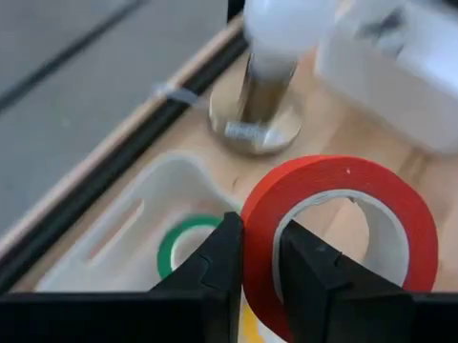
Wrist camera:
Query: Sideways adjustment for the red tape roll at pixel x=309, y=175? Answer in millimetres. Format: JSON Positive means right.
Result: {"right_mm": 14}
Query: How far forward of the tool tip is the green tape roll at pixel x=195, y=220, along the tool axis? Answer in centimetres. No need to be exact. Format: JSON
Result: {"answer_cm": 11}
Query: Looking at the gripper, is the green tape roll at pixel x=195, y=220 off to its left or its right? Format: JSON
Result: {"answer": "left"}
